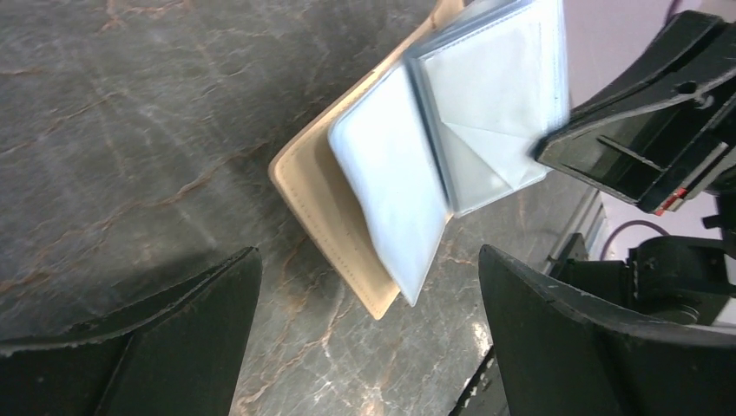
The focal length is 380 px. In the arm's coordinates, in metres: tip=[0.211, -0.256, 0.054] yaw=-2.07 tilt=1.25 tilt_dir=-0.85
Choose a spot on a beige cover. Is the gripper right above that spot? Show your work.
Beige cover: pixel (305, 171)
Going straight down, the gripper lands at: (346, 258)
Error right in the picture ≈ -0.033 m
Error up in the picture ≈ 0.027 m
Picture right, in the arm's axes = (cos(yaw), sin(yaw)) = (cos(-2.07), sin(-2.07)) = (-0.479, -0.878)
Picture up, in the arm's axes = (-sin(yaw), cos(yaw)) = (0.878, -0.479)
Move = error right × picture right + error up × picture up = -0.033 × (-0.479, -0.878) + 0.027 × (0.878, -0.479) = (0.040, 0.016) m
New position = tip + move = (0.211, -0.256) + (0.040, 0.016) = (0.251, -0.240) m
Distance to move = √(0.040² + 0.016²) = 0.043 m
Lined up (within 0.02 m)? 0.043 ≥ 0.02, so no
